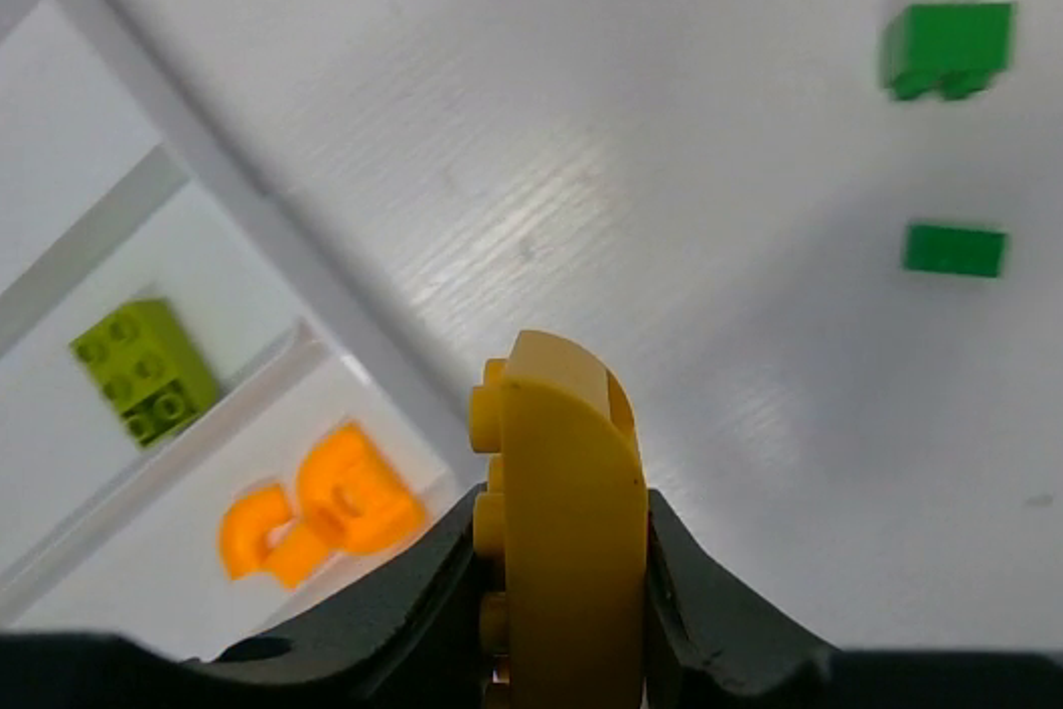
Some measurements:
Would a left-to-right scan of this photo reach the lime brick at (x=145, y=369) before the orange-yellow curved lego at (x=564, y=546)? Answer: yes
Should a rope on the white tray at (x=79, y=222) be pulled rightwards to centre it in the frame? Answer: yes
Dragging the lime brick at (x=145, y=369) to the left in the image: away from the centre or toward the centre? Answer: away from the centre
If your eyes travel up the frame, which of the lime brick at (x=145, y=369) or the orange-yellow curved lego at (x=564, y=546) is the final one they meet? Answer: the lime brick
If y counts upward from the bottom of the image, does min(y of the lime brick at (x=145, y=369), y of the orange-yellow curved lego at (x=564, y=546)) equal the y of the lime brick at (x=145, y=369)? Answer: no
